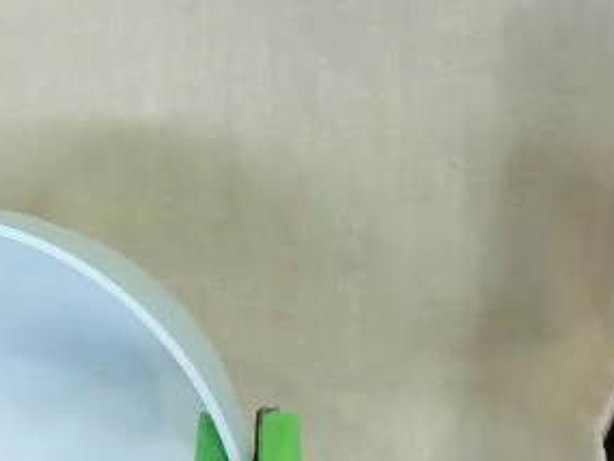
### Which of the spot at pixel x=29, y=276 and the spot at pixel x=87, y=130 is the camera farther from?
A) the spot at pixel x=29, y=276
B) the spot at pixel x=87, y=130
B

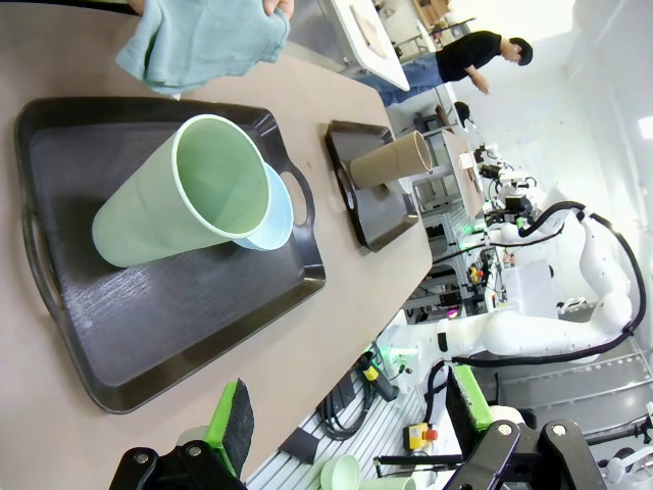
### Which of the spot at pixel x=98, y=205 and the pale green cup at x=172, y=203 is the camera farther from?
A) the spot at pixel x=98, y=205
B) the pale green cup at x=172, y=203
A

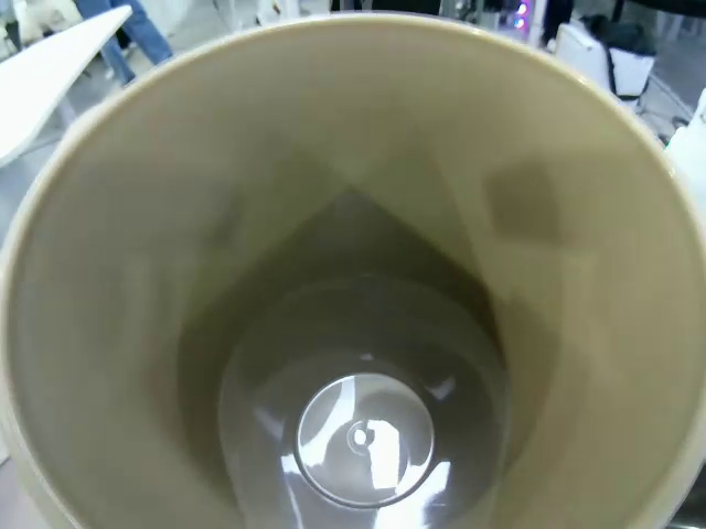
### Which of the spot at pixel x=91, y=74 and the spot at pixel x=53, y=79 is the camera farther from?
A) the spot at pixel x=53, y=79
B) the spot at pixel x=91, y=74
B

